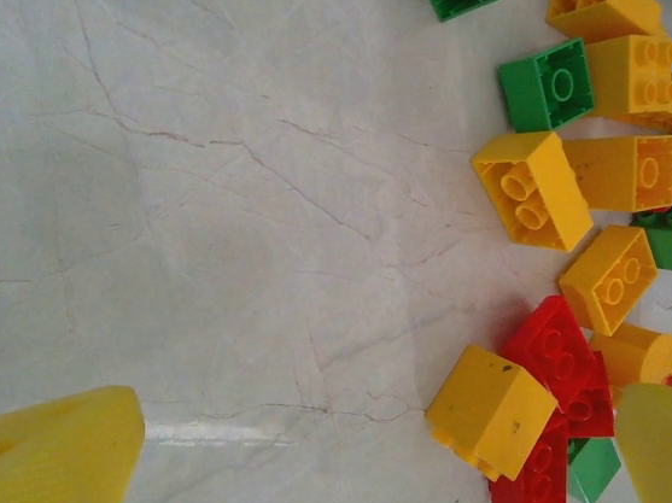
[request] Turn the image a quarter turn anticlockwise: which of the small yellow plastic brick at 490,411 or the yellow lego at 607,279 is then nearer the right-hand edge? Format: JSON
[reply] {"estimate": "the small yellow plastic brick"}
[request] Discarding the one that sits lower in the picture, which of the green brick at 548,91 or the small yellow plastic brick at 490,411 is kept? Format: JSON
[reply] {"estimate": "the green brick"}
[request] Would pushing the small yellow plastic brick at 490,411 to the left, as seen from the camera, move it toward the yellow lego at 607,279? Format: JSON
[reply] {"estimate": "no"}
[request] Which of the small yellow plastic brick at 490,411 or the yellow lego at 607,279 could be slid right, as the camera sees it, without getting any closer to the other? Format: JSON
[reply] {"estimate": "the yellow lego"}
